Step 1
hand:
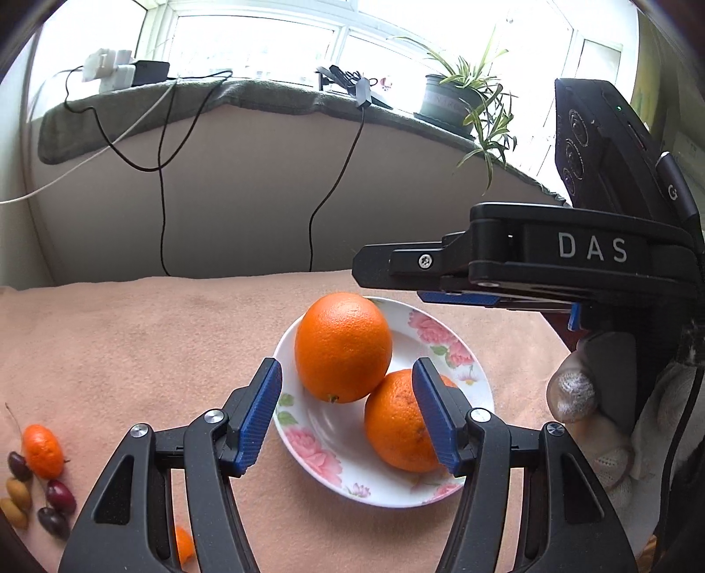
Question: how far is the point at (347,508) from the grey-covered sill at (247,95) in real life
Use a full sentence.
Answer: The actual distance between the grey-covered sill at (247,95) and the point at (347,508) is close to 41.7cm.

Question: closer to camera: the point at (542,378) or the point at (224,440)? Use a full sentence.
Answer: In this photo, of the point at (542,378) and the point at (224,440), the one closer to the camera is the point at (224,440).

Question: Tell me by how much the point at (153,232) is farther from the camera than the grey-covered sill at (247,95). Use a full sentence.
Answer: From the viewpoint, the point at (153,232) is farther than the grey-covered sill at (247,95) by approximately 5.8cm.

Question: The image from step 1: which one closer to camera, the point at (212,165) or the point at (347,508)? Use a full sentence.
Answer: Checking the point at (212,165) against the point at (347,508), the one with less depth is the point at (347,508).

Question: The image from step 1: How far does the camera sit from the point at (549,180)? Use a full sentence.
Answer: The image puts the point at (549,180) at a depth of 146.9cm.

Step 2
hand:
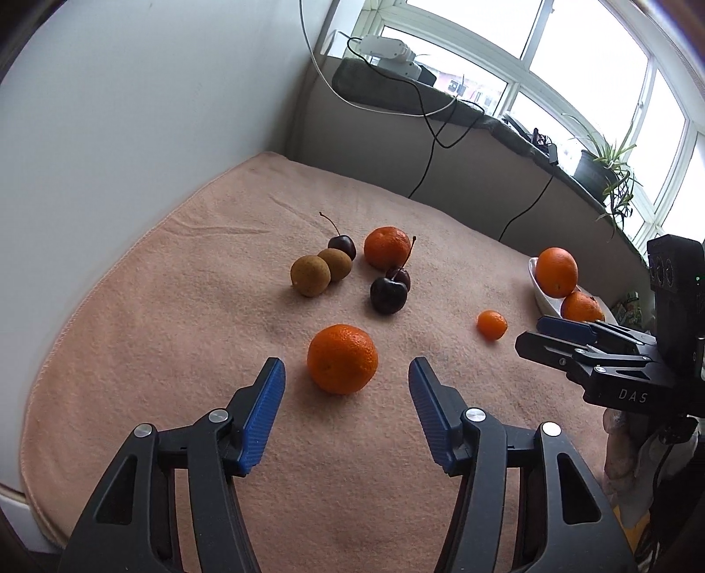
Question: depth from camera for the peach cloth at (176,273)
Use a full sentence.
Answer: The distance from the camera to the peach cloth at (176,273) is 15.8cm.

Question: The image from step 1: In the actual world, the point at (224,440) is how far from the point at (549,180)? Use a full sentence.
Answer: The actual distance between the point at (224,440) and the point at (549,180) is close to 226.0cm.

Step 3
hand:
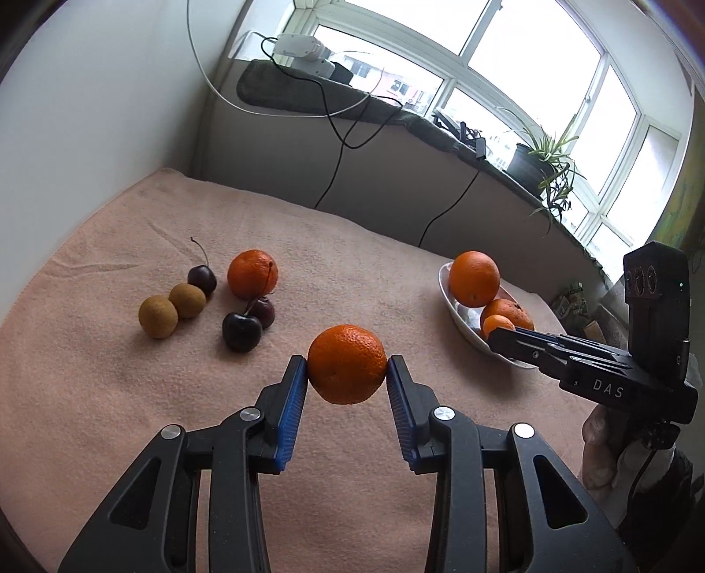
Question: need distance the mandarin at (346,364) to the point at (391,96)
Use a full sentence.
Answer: The direct distance between the mandarin at (346,364) and the point at (391,96) works out to 132.2cm.

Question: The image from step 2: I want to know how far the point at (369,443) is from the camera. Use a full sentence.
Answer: Along the camera's viewing axis, the point at (369,443) is 12.2cm out.

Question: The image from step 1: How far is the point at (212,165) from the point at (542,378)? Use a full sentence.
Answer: The point at (212,165) and the point at (542,378) are 50.2cm apart.

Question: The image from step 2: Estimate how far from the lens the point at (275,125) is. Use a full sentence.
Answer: The point at (275,125) lies at roughly 36.2cm from the camera.

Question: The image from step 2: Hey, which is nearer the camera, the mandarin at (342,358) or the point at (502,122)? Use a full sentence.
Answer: Looking at the mandarin at (342,358) and the point at (502,122), the camera sits closer to the mandarin at (342,358).

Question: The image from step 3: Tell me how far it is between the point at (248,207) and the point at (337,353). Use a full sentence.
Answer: The estimated distance from the point at (337,353) to the point at (248,207) is 26.6cm.

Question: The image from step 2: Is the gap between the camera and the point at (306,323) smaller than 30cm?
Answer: Yes.

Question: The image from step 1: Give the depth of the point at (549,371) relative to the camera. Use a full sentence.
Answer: The z-distance from the camera to the point at (549,371) is 28.0cm.

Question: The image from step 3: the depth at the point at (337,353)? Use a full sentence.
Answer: Judging by eye, the point at (337,353) is 10.7cm from the camera.

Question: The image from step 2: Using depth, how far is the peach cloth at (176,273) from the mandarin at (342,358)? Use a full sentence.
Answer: The distance from the peach cloth at (176,273) to the mandarin at (342,358) is 12.7cm.

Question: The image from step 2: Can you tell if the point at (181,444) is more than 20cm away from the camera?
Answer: No.

